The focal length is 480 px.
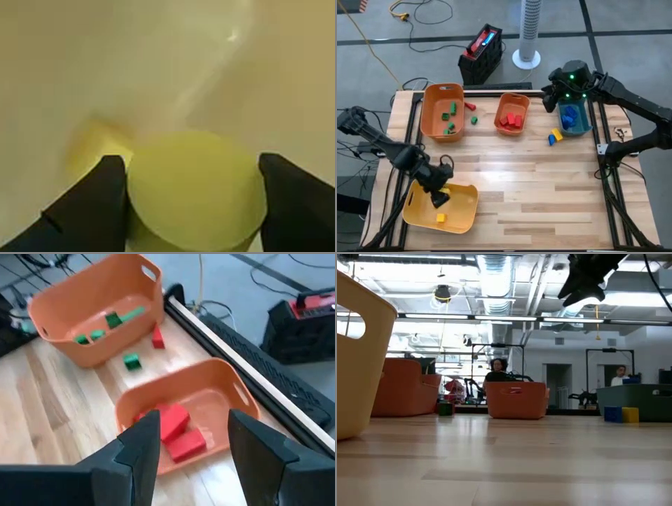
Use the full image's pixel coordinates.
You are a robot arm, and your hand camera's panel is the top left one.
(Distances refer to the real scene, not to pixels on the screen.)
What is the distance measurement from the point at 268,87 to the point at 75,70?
4.26 inches

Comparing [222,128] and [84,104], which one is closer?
[84,104]

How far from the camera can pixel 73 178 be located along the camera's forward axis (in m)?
0.256

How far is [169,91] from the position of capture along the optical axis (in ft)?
0.922

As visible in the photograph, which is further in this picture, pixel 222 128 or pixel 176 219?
pixel 222 128

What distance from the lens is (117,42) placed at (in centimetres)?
25.2

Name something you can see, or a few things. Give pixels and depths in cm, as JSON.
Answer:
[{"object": "yellow cylinder block", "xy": [180, 212], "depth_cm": 9.1}]

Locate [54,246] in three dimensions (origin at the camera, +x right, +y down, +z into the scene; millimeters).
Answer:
(-15, 16, 65)

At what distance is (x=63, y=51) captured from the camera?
0.784 ft

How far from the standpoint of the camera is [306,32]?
25.8 centimetres

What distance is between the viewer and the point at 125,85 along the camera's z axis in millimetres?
266

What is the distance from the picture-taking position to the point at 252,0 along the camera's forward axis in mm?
274

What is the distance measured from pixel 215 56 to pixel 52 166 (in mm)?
112

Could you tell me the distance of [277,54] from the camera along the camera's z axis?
272mm

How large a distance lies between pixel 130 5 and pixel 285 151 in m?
0.114

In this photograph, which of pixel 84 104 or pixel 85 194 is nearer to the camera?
pixel 85 194

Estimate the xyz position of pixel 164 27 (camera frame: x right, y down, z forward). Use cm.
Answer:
(-0.2, -5.4, 26.3)

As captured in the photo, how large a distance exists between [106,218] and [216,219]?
2.4 centimetres
